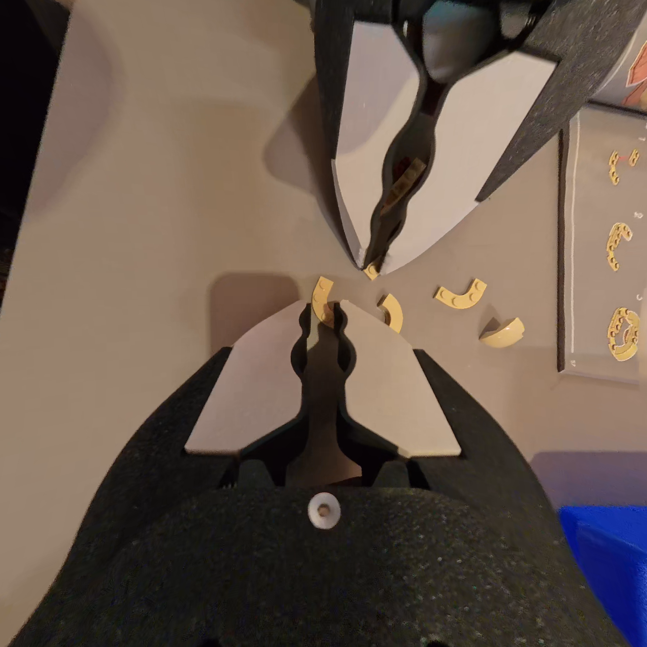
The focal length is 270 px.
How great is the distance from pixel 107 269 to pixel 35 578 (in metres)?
0.142

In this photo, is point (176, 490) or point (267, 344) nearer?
point (176, 490)

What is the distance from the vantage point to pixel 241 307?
145 mm

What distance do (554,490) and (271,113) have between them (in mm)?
271

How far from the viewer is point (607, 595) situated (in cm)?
11.1

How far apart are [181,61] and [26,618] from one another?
0.287m

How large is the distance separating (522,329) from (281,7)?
244 mm

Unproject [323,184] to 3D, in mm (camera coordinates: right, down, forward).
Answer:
(0, -82, 160)

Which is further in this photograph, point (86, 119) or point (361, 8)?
point (86, 119)

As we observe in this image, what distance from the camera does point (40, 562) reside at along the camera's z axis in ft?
0.394

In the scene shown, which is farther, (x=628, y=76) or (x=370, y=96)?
(x=628, y=76)

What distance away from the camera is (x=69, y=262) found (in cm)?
13.8

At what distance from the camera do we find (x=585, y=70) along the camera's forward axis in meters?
0.079

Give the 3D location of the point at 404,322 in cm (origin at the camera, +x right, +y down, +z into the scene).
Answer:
(4.6, 0.0, 15.5)

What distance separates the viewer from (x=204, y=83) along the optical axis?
6.25 inches

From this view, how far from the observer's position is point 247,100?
0.528ft

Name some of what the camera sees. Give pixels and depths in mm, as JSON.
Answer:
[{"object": "curved tan plate", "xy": [320, 292], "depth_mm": 149}, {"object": "desk", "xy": [140, 245], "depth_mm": 143}, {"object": "instruction booklet", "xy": [595, 315], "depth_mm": 166}]

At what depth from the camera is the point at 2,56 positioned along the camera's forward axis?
5.56 inches
